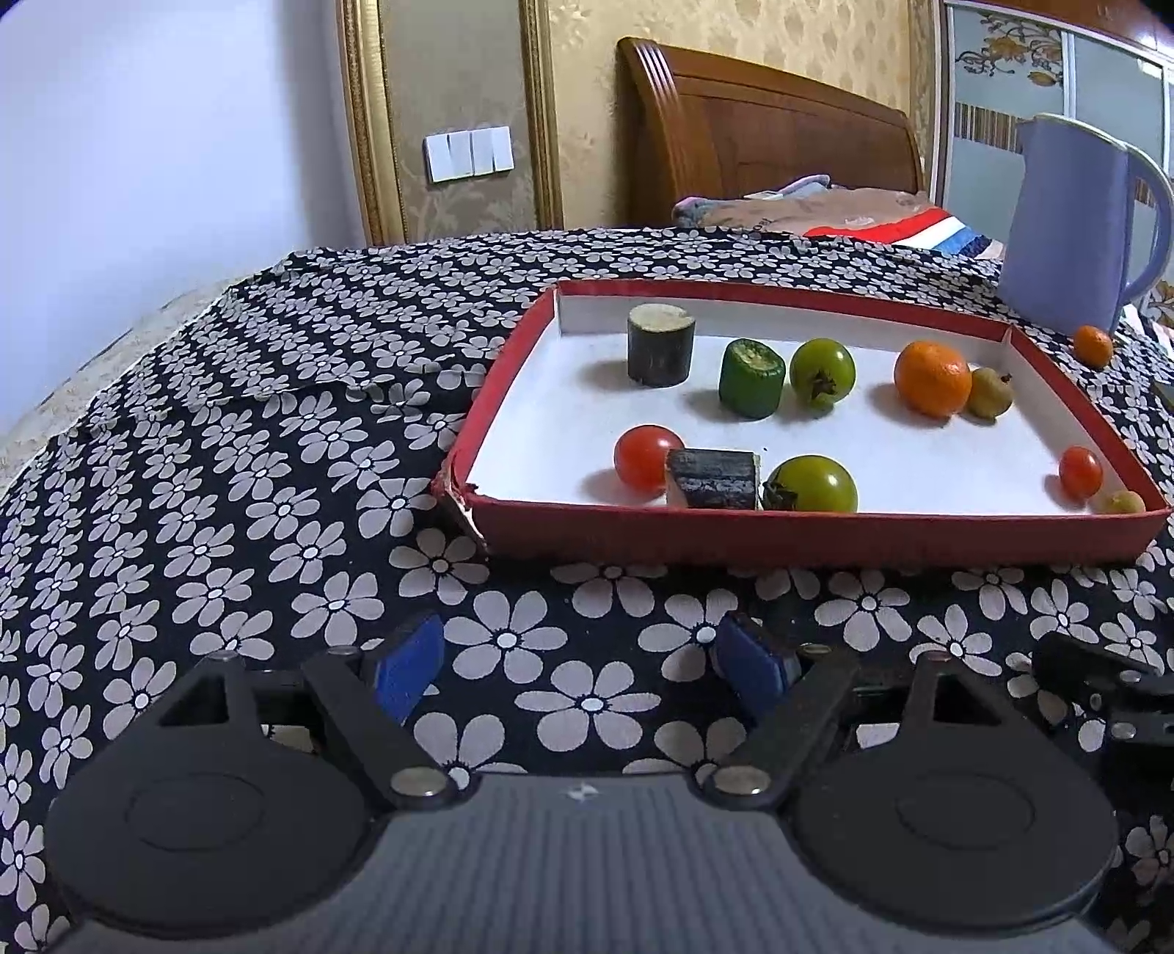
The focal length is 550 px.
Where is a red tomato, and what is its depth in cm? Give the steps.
Position in the image: (642, 448)
Edge pixels: (630, 486), (658, 426)
Span in the image = √((658 - 630)² + (486 - 426)²) = 66 px
Real span ≈ 2.5 cm
Distance = focal length × real span / span in the image = 550 × 2.5 / 66 = 20.8 cm
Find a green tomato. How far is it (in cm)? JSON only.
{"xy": [808, 481], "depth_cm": 17.2}
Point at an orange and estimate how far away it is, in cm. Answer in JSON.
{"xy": [931, 376], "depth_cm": 23.3}
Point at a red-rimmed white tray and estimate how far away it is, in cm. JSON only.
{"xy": [960, 492], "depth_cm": 20.4}
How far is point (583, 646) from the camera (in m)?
0.165
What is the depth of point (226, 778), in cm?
5.2
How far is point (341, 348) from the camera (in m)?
0.362
